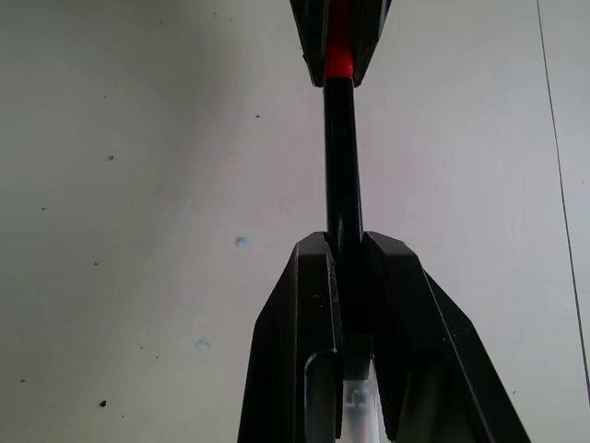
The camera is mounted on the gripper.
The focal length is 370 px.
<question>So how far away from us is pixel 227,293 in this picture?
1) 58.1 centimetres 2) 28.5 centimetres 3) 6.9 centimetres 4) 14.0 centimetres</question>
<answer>4</answer>
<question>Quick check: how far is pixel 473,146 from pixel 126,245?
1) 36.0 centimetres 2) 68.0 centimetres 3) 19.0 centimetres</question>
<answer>3</answer>
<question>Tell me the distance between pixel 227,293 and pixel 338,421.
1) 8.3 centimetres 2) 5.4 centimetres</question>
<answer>1</answer>
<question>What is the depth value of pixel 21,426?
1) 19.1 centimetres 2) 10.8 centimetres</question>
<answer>2</answer>
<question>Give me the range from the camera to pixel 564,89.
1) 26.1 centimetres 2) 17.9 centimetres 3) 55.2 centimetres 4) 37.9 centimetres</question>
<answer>1</answer>
